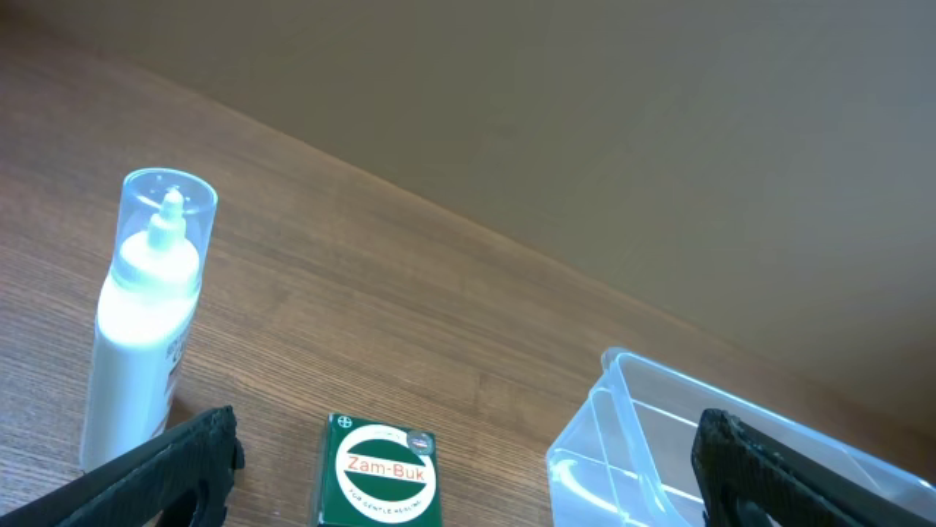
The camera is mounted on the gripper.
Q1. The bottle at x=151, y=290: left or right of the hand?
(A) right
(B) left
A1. B

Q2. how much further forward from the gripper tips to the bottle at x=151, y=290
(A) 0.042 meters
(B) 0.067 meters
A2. B

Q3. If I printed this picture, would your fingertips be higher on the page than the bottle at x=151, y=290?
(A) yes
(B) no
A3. B

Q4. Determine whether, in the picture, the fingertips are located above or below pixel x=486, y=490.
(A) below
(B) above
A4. B

